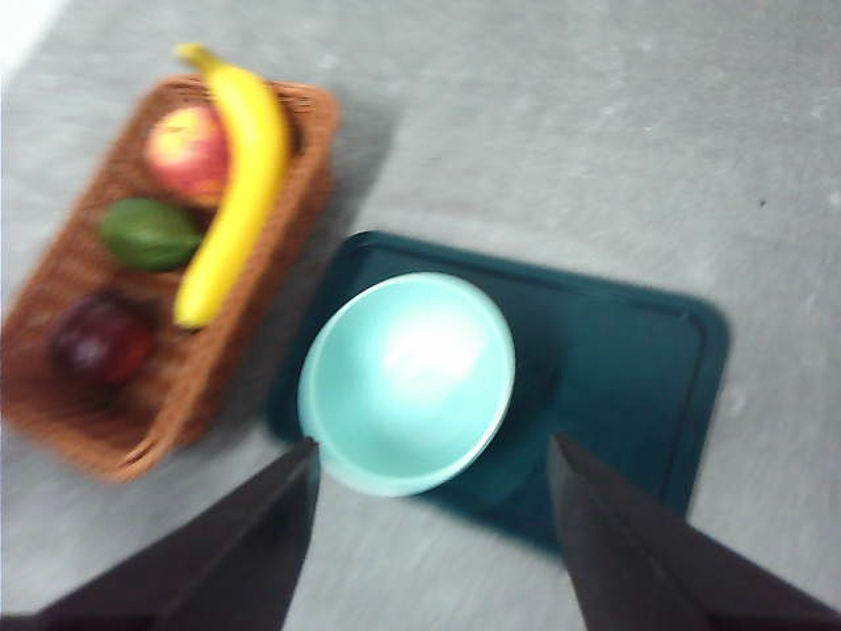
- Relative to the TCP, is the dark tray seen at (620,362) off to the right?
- yep
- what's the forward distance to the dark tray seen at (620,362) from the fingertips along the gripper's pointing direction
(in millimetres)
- Still 210 millimetres.
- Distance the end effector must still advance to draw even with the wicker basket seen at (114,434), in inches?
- Approx. 9.4 inches.
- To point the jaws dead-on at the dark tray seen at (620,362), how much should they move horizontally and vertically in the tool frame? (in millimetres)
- To line the gripper up with the dark tray seen at (620,362) in its own frame, it should move 111 millimetres right and 80 millimetres down.
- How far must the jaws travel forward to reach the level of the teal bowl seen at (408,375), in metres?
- That'd be 0.241 metres.
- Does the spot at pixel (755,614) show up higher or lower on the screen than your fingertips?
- In the picture, the spot at pixel (755,614) appears lower than the fingertips.
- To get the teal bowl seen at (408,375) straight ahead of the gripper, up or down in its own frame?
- In gripper coordinates, the vertical direction toward the teal bowl seen at (408,375) is down.
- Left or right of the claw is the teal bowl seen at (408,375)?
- left
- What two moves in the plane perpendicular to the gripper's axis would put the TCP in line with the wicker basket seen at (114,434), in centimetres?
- In the tool frame, pointing the fingers straight at the wicker basket seen at (114,434) calls for a shift of 21.1 centimetres left and 14.7 centimetres down.
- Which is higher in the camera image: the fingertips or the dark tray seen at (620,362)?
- In the camera image, the dark tray seen at (620,362) appears higher than the fingertips.
